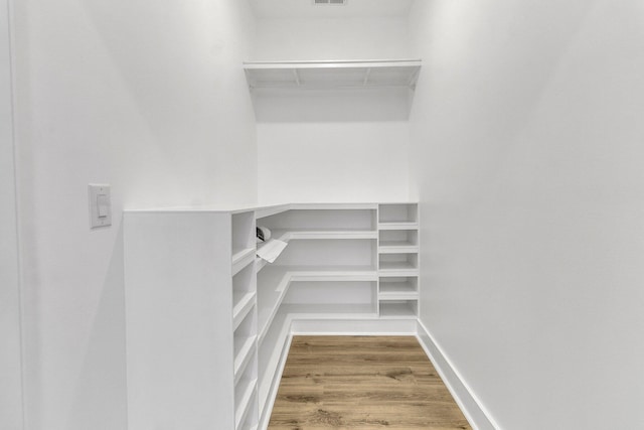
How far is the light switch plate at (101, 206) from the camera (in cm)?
94.7
